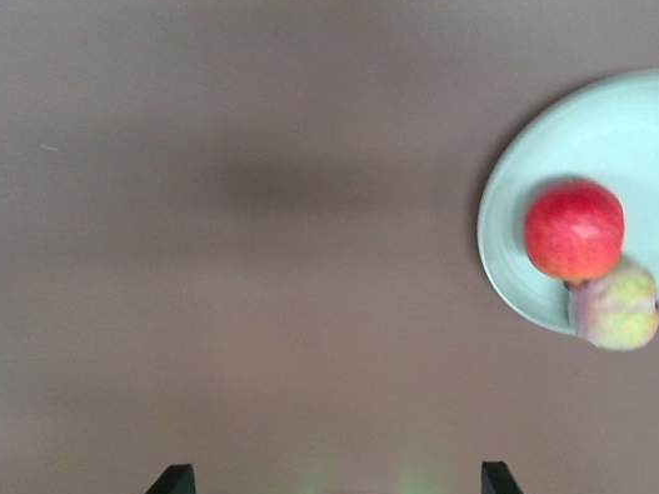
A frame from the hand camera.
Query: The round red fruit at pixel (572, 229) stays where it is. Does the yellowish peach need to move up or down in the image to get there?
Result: up
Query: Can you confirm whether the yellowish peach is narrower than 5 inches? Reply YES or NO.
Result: YES
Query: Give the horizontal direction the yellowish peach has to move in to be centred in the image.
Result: left
